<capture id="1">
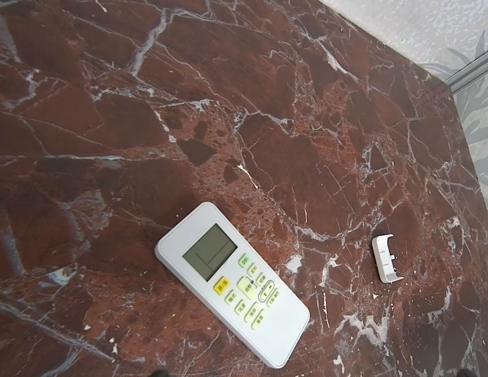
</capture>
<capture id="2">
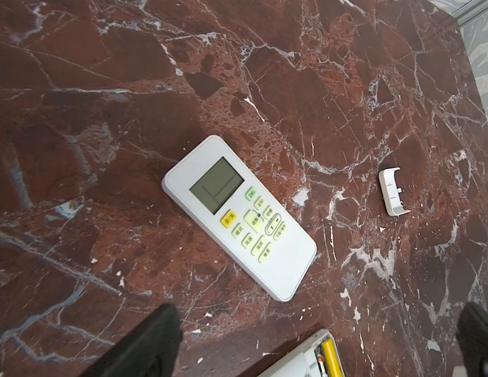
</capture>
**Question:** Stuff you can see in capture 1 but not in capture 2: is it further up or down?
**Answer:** up

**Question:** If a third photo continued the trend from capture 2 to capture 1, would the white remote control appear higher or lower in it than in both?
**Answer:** lower

